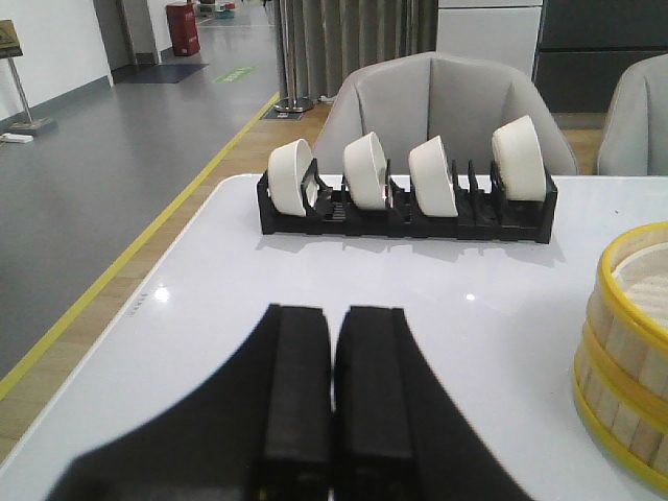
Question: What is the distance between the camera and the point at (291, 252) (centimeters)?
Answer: 70.6 centimeters

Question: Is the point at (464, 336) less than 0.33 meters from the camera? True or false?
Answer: False

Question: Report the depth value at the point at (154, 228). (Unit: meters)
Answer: 2.505 meters

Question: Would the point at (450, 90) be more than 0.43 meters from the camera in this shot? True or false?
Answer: True

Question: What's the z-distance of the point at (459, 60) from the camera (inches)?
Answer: 39.9 inches

